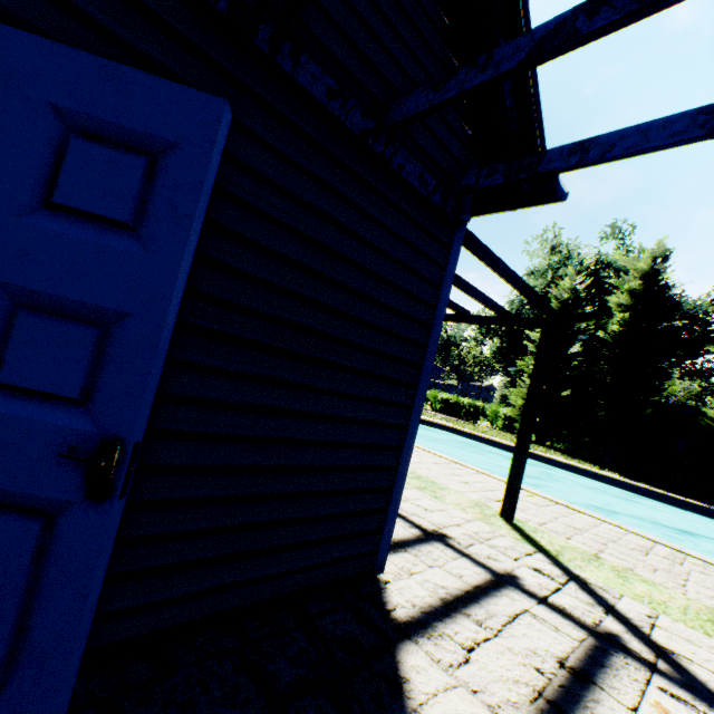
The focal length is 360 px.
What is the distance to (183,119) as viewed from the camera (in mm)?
1062

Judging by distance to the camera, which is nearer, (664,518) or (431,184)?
(431,184)

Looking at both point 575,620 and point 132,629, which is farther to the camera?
point 575,620

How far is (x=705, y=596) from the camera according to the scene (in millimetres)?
4129

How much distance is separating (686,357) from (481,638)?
5294cm

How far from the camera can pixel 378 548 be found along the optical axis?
2820 mm

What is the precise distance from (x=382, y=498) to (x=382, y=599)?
26.5 inches

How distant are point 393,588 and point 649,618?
2531 mm

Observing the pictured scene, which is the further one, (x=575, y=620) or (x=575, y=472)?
(x=575, y=472)

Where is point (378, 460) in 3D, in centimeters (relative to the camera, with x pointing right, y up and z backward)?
(16, -78, -269)

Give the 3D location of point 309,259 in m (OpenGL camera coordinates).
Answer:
(-0.27, 0.56, -2.06)

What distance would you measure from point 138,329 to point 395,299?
1.83 metres

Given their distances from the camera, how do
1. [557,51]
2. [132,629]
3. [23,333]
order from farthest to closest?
[132,629] > [557,51] > [23,333]

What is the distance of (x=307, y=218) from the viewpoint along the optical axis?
202cm

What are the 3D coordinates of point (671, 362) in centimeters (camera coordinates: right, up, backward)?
(3620, -58, -4116)

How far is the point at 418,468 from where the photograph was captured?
7.17 m

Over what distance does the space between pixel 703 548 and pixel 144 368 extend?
1824cm

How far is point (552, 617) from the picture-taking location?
286 cm

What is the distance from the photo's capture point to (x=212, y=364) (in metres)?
1.77

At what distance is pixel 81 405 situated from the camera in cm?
102

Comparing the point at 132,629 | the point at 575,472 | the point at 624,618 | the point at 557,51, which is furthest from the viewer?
the point at 575,472

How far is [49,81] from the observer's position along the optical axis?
1012 mm

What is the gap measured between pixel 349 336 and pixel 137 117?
154cm
